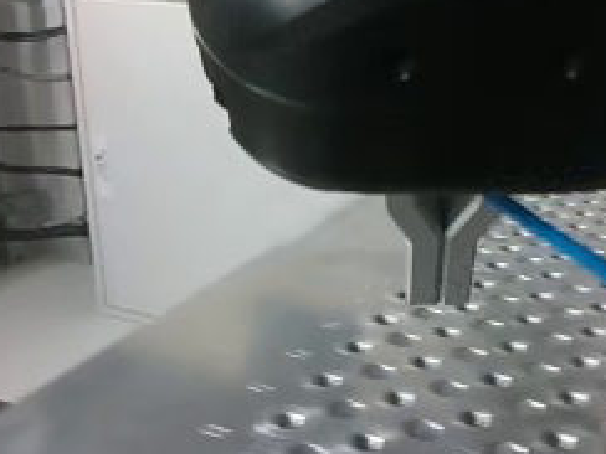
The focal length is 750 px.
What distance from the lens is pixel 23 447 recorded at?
0.170 meters

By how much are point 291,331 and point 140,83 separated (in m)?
1.362

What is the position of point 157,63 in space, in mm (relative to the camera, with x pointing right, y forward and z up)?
(-271, 1476, 309)

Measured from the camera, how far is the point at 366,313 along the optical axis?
232 mm

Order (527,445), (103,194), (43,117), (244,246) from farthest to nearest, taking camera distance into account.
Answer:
(43,117) → (103,194) → (244,246) → (527,445)

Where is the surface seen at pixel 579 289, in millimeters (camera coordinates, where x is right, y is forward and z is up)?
(95, 251, -21)

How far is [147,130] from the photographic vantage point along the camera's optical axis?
1541 millimetres

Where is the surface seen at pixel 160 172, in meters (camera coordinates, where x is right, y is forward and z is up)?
(-0.284, 1.562, 0.109)

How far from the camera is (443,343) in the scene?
21.4 centimetres

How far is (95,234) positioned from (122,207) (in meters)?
0.114

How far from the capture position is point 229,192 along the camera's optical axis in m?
1.492

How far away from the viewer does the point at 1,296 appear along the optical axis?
6.170 ft

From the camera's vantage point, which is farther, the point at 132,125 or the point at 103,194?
the point at 103,194

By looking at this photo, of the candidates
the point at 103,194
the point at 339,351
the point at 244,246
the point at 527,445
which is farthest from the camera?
the point at 103,194

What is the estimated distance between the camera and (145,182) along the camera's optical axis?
1588 millimetres

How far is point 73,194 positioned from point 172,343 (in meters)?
1.831

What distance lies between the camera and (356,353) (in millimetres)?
213

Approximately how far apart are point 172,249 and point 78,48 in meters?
0.435

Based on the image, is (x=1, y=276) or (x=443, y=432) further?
(x=1, y=276)

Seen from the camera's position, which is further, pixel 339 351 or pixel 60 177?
pixel 60 177

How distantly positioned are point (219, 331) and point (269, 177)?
122.4cm

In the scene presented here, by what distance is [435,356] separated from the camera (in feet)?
0.677

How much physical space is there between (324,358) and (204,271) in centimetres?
139.5
